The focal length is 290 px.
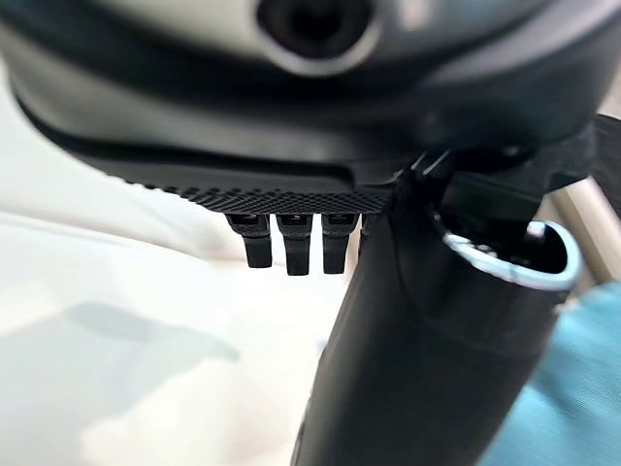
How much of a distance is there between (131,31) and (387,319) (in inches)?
2.84

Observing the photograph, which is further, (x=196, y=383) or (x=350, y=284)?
(x=196, y=383)

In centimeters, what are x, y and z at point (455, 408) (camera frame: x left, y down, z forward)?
(-3.1, 3.9, 7.0)

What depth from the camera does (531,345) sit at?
0.06 m

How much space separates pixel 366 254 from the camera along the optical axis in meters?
0.08

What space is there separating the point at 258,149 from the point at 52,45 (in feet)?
0.11

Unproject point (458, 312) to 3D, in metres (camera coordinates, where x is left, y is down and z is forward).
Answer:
(-0.028, 0.014, 0.062)

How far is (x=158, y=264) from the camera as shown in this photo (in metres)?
0.23

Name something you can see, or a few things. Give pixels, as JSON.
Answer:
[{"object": "blue cushion", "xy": [573, 388]}]

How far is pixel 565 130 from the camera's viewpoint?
0.171 ft

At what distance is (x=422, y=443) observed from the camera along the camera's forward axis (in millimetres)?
78

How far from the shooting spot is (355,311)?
8.2cm

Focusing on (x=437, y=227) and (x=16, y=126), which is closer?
(x=437, y=227)

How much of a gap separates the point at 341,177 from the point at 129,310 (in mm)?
210

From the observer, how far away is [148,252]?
9.01 inches

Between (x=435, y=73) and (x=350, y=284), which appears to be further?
(x=350, y=284)

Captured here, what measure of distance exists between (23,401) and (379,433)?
198mm

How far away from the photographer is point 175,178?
66 mm
